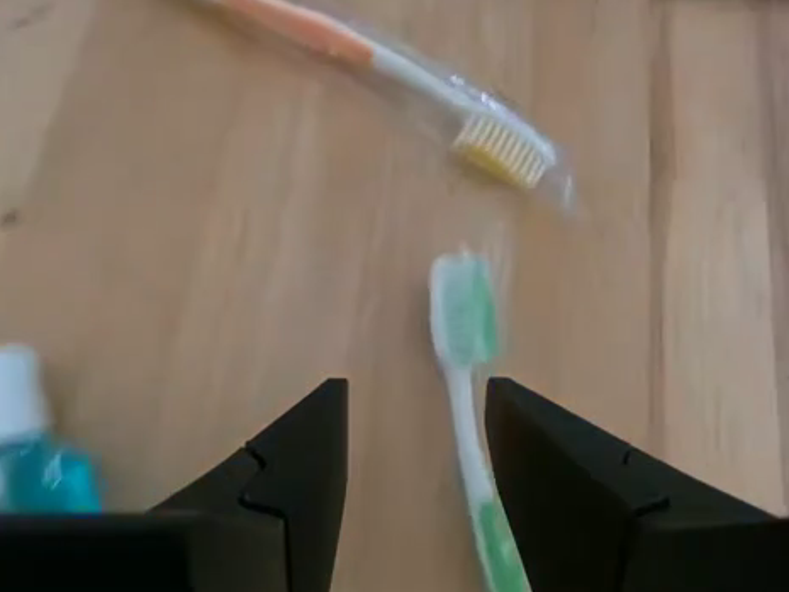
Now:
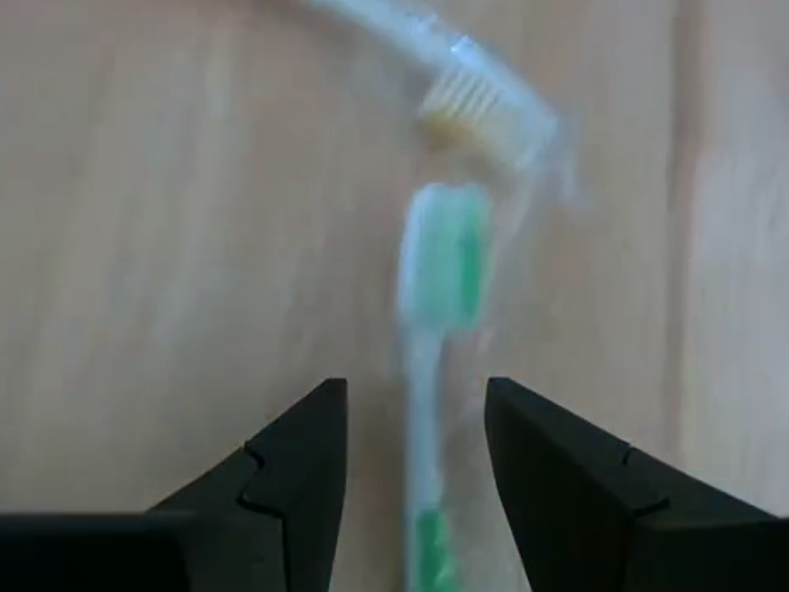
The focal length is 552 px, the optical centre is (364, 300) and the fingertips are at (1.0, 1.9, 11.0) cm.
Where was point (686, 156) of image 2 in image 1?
[663, 183]
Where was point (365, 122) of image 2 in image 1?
[411, 156]
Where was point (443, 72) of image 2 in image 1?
[469, 119]
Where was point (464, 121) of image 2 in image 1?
[485, 155]
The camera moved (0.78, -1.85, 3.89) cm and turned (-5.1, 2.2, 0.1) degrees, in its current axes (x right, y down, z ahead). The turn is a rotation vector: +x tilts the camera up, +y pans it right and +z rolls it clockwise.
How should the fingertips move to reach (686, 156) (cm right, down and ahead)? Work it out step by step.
Match in image 1: (663, 183)
Lens distortion: small
Without the rotation = (663, 183) rotated by (5.1, -2.2, -0.1) degrees = (642, 133)
Disparity in x = 642 - 686 = -44 px
Pixels from centre = 642 - 364 = 278 px
Depth = (focal length * move right - pixels from centre * move ahead) / disparity = (552 * 0.78 - 278 * 3.89) / (-44) = (430.56 - 1081.42) / (-44) = -650.86 / (-44) = 14.8 cm
Right of the camera = (x - centre x) * depth / focal length = (686 - 364) * 14.8 / 552 = 8.6 cm
Down from the camera = (y - centre y) * depth / focal length = (156 - 300) * 14.8 / 552 = -3.9 cm
Offset = (right, down, depth) - fingertips = (8.6, -3.9, 14.8) - (1.0, 1.9, 11.0) = (7.6, -5.8, 3.8) cm
Would the fingertips close on that exact spot? no
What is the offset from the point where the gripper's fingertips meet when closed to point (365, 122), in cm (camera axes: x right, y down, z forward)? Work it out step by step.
Match in image 1: (411, 156)
Lens distortion: small
Without the rotation = (411, 156) rotated by (5.1, -2.2, -0.1) degrees = (390, 103)
Disparity in x = 390 - 365 = 25 px
Pixels from centre = 390 - 364 = 26 px
Depth = (focal length * move right - pixels from centre * move ahead) / disparity = (552 * 0.78 - 26 * 3.89) / 25 = (430.56 - 101.14) / 25 = 329.42 / 25 = 13.2 cm
Right of the camera = (x - centre x) * depth / focal length = (365 - 364) * 13.2 / 552 = 0.0 cm
Down from the camera = (y - centre y) * depth / focal length = (122 - 300) * 13.2 / 552 = -4.3 cm
Offset = (right, down, depth) - fingertips = (0.0, -4.3, 13.2) - (1.0, 1.9, 11.0) = (-1.0, -6.2, 2.2) cm
Would the fingertips close on that exact spot? no
